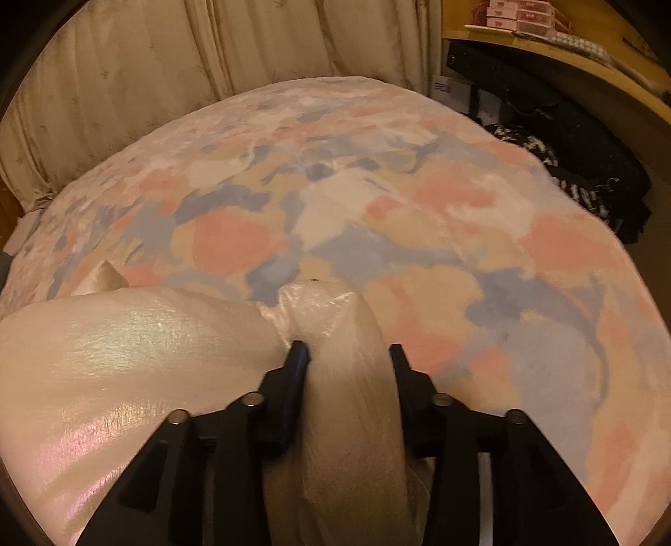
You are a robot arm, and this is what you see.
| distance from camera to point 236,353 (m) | 0.134 |
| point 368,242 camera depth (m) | 0.241 |
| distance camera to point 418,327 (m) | 0.185 |
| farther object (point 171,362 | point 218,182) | point 218,182 |
